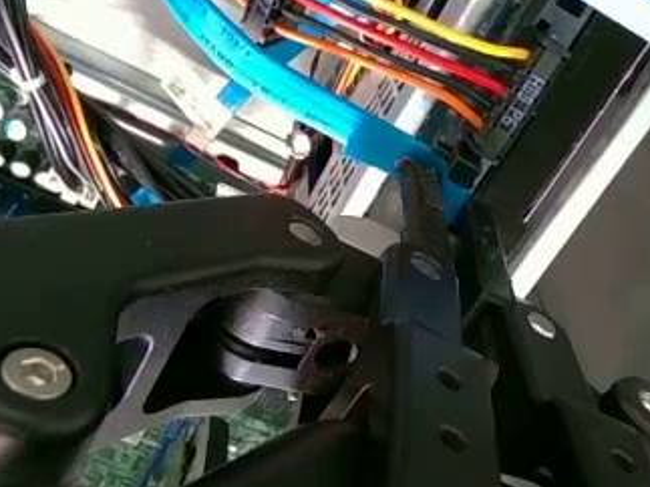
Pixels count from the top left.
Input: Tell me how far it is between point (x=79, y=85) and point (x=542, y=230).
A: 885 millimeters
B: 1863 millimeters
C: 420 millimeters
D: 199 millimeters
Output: D
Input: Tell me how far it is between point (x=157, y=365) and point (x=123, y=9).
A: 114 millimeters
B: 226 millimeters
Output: B
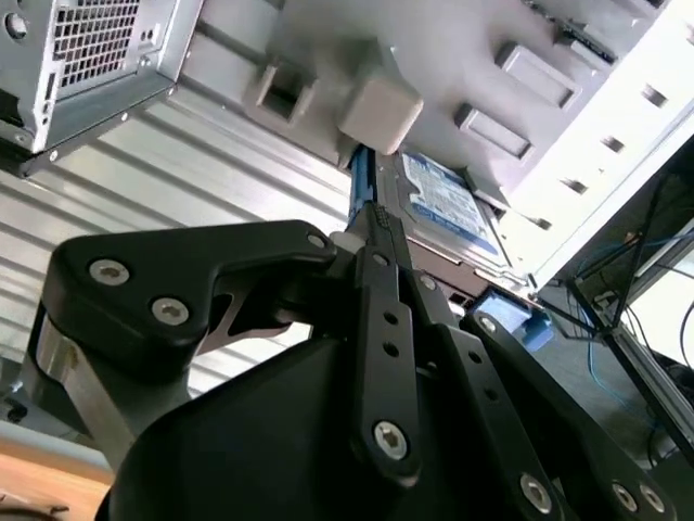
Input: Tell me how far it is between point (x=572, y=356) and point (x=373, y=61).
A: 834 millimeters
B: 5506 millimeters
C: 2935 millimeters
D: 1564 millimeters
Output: D
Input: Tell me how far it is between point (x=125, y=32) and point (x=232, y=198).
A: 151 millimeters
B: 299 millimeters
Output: A
